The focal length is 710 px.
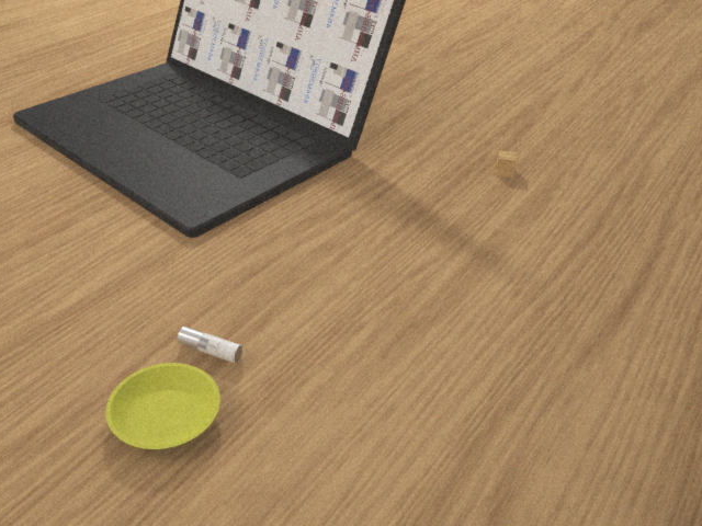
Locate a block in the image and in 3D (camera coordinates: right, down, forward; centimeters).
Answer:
(506, 163), at (16.5, -10.6, 76.4)

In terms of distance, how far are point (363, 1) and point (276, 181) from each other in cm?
22.0

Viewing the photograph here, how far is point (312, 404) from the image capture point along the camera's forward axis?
506 mm

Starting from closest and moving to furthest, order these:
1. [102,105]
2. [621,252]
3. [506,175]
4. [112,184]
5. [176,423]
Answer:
[176,423], [621,252], [112,184], [506,175], [102,105]

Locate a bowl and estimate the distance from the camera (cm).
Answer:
(162, 406), 49.4 cm

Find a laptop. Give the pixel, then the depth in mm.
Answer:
[229,106], 852 mm

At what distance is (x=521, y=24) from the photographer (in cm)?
116.0

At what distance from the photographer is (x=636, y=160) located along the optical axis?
0.813 metres

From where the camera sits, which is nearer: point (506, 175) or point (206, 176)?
point (206, 176)

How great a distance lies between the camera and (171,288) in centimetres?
60.0

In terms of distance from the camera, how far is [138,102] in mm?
852

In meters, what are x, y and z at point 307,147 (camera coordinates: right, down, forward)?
(-0.048, -0.128, 0.782)

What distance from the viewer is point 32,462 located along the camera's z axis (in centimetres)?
45.6

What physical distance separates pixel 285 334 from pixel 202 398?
0.091 metres

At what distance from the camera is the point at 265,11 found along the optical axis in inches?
33.20

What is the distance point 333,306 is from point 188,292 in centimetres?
12.5

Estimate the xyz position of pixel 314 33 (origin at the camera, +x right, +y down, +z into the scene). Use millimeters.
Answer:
(-42, -261, 803)

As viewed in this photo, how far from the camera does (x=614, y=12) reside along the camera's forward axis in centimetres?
122.4

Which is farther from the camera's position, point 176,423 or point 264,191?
point 264,191

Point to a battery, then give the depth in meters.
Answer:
(210,344), 0.532 meters

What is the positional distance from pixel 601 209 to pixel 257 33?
1.471ft
